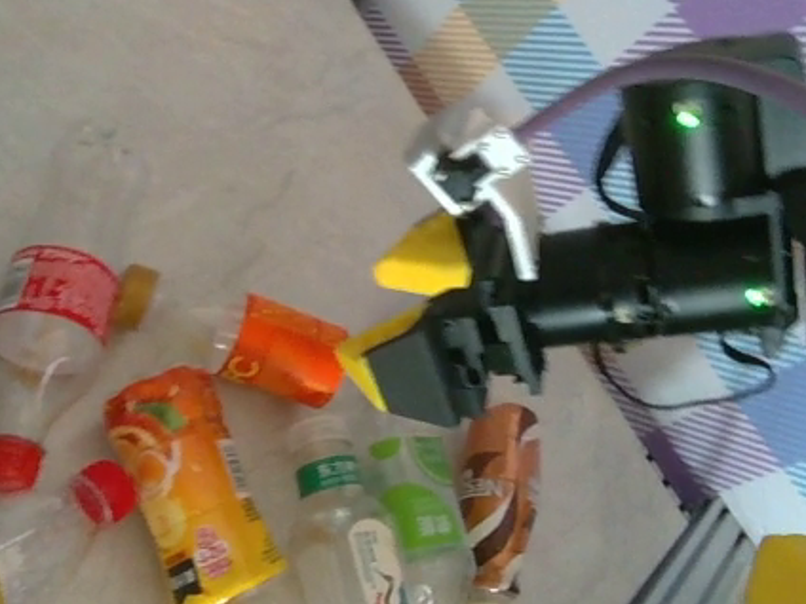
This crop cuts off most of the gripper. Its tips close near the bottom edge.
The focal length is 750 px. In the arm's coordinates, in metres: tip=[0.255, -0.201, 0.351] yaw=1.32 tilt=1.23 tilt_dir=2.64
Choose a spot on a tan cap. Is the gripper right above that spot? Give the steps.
Tan cap: pixel (137, 283)
Spot straight below the gripper: below the image
Error right in the image ≈ 0.029 m
Error up in the image ≈ 0.261 m
Image right, in the arm's axes = (cos(yaw), sin(yaw)) = (cos(1.32), sin(1.32)) = (0.248, 0.969)
Image up, in the arm's axes = (-sin(yaw), cos(yaw)) = (-0.969, 0.248)
Move = error right · image right + error up · image up = 0.029 · (0.248, 0.969) + 0.261 · (-0.969, 0.248) = (-0.246, 0.093) m
Goal = tip + move = (0.255, -0.201) + (-0.246, 0.093) = (0.009, -0.108) m
Distance to move = √((-0.246)² + 0.093²) = 0.263 m
Lined up (within 0.02 m)? 0.263 ≥ 0.02, so no
